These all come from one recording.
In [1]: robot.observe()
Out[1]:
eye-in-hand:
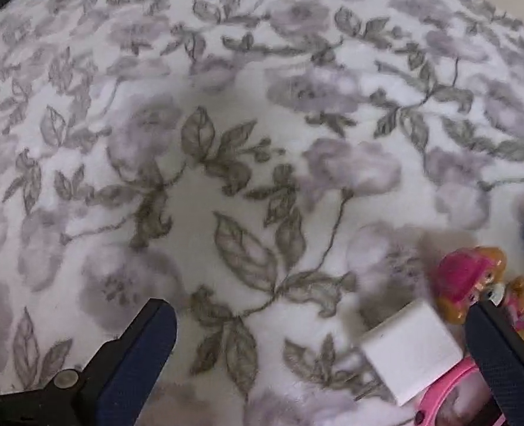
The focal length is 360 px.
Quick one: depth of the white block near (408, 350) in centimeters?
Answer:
about 15.8 centimeters
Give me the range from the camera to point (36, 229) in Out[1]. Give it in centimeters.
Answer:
about 23.3 centimeters
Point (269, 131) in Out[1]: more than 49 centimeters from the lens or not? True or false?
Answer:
false
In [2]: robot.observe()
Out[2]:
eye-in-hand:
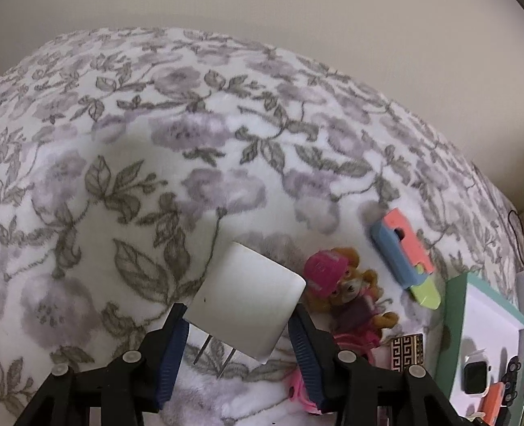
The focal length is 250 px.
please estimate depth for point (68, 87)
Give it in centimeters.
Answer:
about 24.2 centimeters
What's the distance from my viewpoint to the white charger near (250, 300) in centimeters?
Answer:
about 10.1 centimeters
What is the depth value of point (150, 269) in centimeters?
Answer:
about 15.6 centimeters
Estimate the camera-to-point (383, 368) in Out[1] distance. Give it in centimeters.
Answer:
about 15.6 centimeters
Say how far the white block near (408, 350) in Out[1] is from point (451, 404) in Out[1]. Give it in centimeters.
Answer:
about 5.3 centimeters
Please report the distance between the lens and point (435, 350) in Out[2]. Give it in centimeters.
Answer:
about 17.1 centimeters
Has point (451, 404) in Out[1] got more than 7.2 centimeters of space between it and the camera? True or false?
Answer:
true
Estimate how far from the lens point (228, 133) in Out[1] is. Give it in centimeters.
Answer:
about 25.5 centimeters
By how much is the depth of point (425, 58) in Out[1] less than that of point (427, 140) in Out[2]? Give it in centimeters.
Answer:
6.0 centimeters
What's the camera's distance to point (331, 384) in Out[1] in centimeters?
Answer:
about 17.7 centimeters
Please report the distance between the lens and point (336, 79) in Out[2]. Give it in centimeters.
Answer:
about 35.4 centimeters
